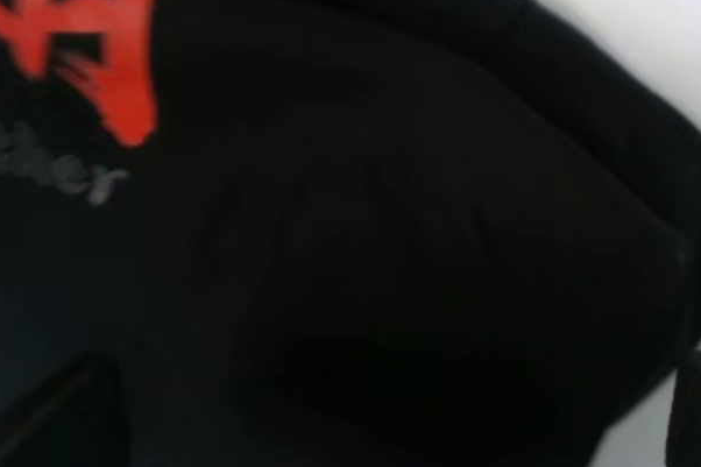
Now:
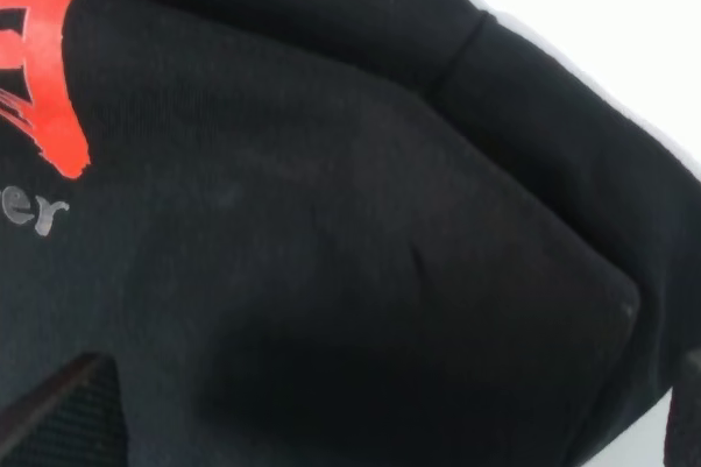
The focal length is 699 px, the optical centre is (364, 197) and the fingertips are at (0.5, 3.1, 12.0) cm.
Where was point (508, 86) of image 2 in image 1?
[546, 65]
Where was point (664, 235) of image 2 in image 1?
[691, 200]
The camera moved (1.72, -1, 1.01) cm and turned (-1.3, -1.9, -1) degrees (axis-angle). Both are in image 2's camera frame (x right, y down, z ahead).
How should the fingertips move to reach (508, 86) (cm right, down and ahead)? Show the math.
Match in image 1: (546, 65)
Lens distortion: small
With the camera's turn undone = (546, 65) rotated by (1.3, 1.9, 1) degrees = (574, 51)
Parallax in x = 574 − 508 = 66 px
Pixels from centre = 574 − 364 = 210 px
Depth = (focal length × move right − pixels from centre × move ahead) / parallax = (699 × 1.72 − 210 × 1.01) / 66 = (1202.28 − 212.1) / 66 = 990.18 / 66 = 15.0 cm
Right of the camera = (x − centre x) × depth / focal length = (508 − 364) × 15.0 / 699 = 3.1 cm
Down from the camera = (y − centre y) × depth / focal length = (86 − 197) × 15.0 / 699 = -2.4 cm
Offset = (right, down, depth) − fingertips = (3.1, -2.4, 15.0) − (0.5, 3.1, 12.0) = (2.6, -5.5, 3.0) cm
Between the fingers? no
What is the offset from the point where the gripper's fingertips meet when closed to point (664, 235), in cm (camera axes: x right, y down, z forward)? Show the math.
Match in image 1: (691, 200)
Lens distortion: small
With the camera's turn undone = (691, 200) rotated by (1.3, 1.9, 1) degrees = (720, 190)
Parallax in x = 720 − 664 = 56 px
Pixels from centre = 720 − 364 = 356 px
Depth = (focal length × move right − pixels from centre × move ahead) / parallax = (699 × 1.72 − 356 × 1.01) / 56 = (1202.28 − 359.56) / 56 = 842.72 / 56 = 15.0 cm
Right of the camera = (x − centre x) × depth / focal length = (664 − 364) × 15.0 / 699 = 6.4 cm
Down from the camera = (y − centre y) × depth / focal length = (235 − 197) × 15.0 / 699 = 0.8 cm
Offset = (right, down, depth) − fingertips = (6.4, 0.8, 15.0) − (0.5, 3.1, 12.0) = (5.9, -2.3, 3.0) cm
Between the fingers? no
